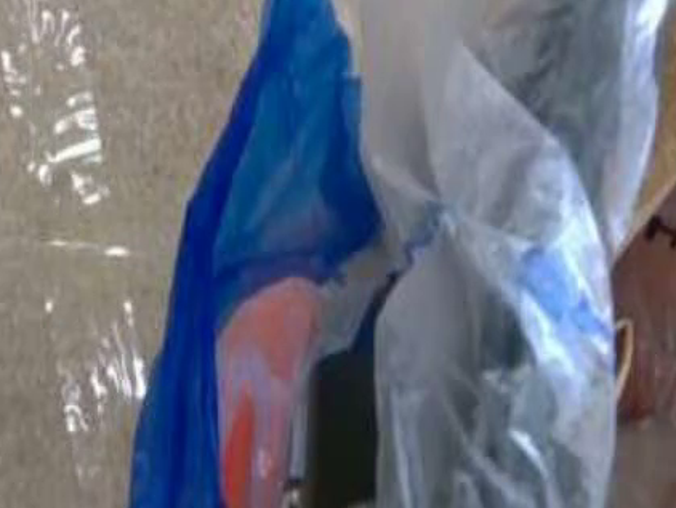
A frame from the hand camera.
A straight line from the surface at x=88, y=24 to the surface at x=28, y=329 would be 13.5 centimetres long.
A string stretched from the surface at x=177, y=69 to the surface at x=127, y=119 would measure 3.9 centimetres.
The surface at x=55, y=473 sits 38.2 centimetres from the camera.
From where the picture was taken, the surface at x=88, y=24 is about 44.5 centimetres away.
Looking through the camera, the surface at x=177, y=69 is about 46.1 centimetres away.
The surface at x=58, y=161 has a depth from the camera of 41.9 centimetres.
The distance from the camera to the surface at x=127, y=119 is 44.1 centimetres.
From the surface at x=55, y=473 to the surface at x=106, y=467 it is 2.5 centimetres.
